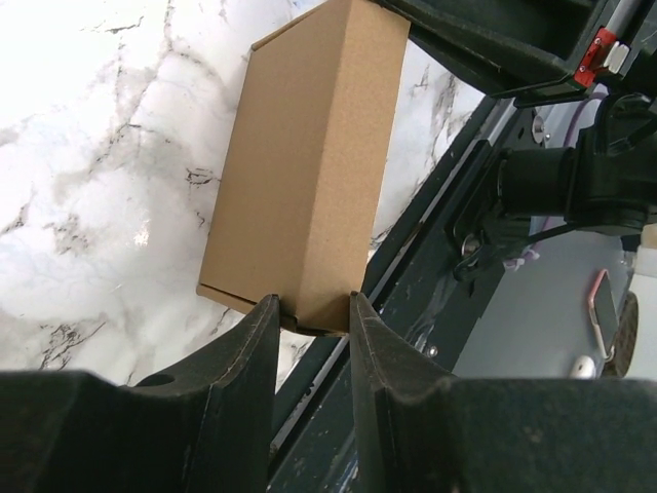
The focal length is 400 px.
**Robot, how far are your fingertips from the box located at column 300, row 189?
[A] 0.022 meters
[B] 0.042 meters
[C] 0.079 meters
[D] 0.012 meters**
B

